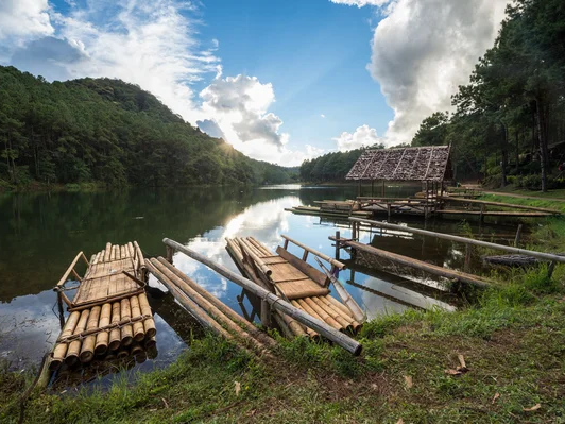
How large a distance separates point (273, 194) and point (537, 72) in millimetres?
37837

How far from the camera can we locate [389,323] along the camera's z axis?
488cm

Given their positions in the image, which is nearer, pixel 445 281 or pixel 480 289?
pixel 480 289

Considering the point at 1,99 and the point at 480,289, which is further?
the point at 1,99

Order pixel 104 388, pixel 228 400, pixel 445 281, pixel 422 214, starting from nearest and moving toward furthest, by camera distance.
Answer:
pixel 228 400, pixel 104 388, pixel 445 281, pixel 422 214

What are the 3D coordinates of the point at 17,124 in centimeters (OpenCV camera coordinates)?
(-3782, -1244, 4280)

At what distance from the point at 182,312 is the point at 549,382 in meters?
6.52

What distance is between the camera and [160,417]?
286 centimetres

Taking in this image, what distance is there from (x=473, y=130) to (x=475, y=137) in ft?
2.76

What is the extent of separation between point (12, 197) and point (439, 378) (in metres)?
44.0

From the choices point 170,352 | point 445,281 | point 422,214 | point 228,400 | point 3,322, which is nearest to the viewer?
point 228,400

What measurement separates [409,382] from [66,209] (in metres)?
28.6

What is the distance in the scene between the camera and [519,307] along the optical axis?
4.92 m

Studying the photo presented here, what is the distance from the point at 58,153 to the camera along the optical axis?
5017cm

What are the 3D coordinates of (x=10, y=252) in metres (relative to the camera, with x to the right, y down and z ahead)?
(-10.71, 1.59, 11.79)

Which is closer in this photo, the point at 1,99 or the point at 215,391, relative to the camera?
the point at 215,391

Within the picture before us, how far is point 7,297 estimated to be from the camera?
7703 mm

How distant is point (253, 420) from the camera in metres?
2.63

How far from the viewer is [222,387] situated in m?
3.24

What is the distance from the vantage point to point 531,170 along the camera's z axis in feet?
96.1

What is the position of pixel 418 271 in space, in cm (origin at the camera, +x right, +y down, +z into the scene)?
(438, 191, 930)

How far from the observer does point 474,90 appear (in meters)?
31.9

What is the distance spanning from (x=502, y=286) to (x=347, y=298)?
11.3 feet
